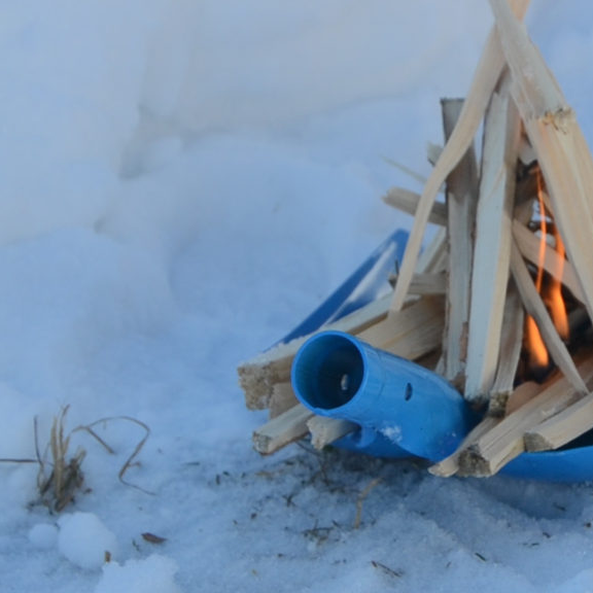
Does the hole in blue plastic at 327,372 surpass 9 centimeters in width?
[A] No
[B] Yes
[A] No
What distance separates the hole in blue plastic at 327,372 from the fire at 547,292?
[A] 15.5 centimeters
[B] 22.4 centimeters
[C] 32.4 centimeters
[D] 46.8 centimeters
[A] 15.5 centimeters
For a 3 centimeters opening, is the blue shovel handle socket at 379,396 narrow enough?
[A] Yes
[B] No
[B] No
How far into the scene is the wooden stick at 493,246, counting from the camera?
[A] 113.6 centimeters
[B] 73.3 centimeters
[B] 73.3 centimeters
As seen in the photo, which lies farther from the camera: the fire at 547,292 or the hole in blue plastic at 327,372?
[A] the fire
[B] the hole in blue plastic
[A] the fire
